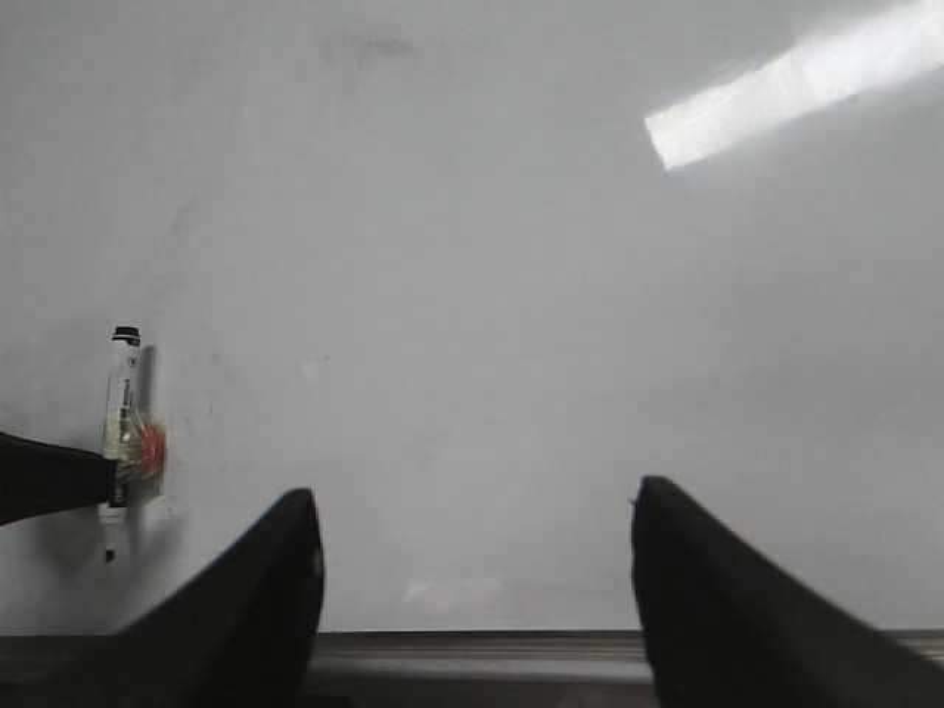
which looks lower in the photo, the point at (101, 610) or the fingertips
The point at (101, 610).
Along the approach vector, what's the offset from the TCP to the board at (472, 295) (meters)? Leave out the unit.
0.243
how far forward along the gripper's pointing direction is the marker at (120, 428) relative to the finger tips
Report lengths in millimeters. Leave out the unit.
289
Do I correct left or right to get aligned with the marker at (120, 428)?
left
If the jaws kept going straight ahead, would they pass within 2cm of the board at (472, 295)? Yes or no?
No.
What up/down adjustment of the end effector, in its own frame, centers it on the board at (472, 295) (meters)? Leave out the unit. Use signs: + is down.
0.035
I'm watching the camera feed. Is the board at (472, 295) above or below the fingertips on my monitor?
Above.
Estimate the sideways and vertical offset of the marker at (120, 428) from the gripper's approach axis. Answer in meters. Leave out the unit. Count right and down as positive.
(-0.208, 0.130)
